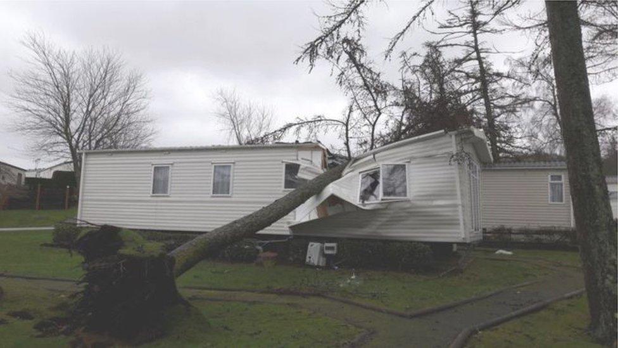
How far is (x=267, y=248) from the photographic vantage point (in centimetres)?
1401

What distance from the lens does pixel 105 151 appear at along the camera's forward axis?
1639 centimetres

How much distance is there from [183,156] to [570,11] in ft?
40.0

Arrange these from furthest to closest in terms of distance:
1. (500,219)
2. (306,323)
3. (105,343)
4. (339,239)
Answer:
(500,219), (339,239), (306,323), (105,343)

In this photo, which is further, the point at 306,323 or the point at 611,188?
the point at 611,188

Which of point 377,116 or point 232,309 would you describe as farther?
point 377,116

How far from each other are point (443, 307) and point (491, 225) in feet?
40.5

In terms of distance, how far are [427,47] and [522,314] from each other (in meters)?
11.7

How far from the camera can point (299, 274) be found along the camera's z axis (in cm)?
1106

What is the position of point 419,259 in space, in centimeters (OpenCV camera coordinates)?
(258, 200, 1117)

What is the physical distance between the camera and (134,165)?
16.1 meters

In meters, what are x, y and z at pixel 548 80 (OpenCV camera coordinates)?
(6.46, -2.52, 12.92)

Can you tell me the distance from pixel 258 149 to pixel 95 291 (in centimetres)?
900

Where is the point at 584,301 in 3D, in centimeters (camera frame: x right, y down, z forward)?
(457, 212, 794)

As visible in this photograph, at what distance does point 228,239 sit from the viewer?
28.3 feet

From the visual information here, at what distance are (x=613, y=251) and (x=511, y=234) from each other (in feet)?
41.9

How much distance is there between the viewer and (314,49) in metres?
8.19

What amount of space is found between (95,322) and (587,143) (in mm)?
6261

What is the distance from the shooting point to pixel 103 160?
16688 millimetres

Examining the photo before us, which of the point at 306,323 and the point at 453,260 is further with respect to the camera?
the point at 453,260

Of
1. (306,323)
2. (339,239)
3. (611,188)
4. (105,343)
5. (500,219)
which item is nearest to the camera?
(105,343)

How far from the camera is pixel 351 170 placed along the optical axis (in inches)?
483

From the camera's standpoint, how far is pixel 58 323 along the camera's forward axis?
20.3ft
